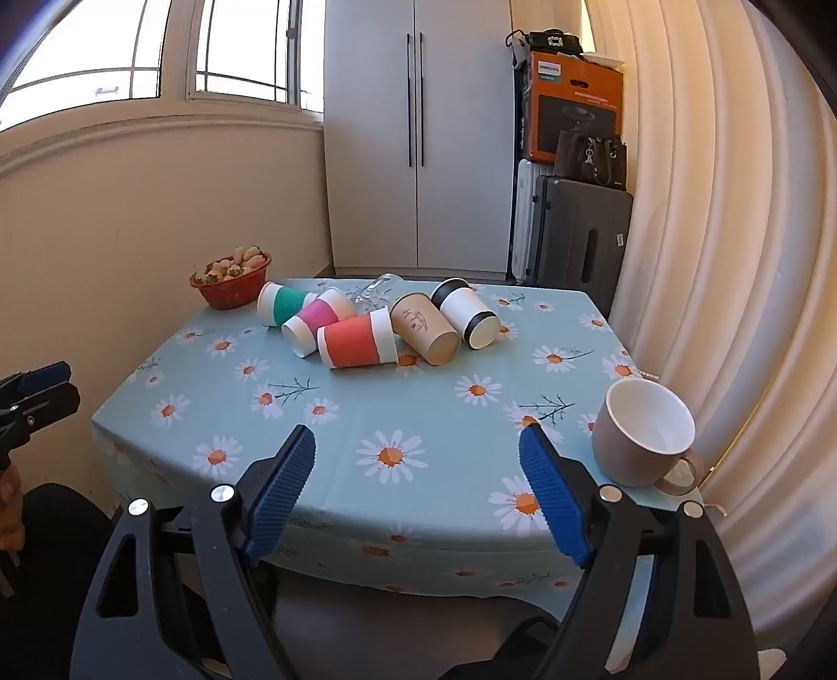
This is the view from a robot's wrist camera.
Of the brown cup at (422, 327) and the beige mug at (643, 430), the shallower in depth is the beige mug.
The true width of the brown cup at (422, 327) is 2.2 in.
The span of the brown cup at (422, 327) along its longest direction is 4.1 in.
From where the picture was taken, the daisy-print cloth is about 9.9 in away.
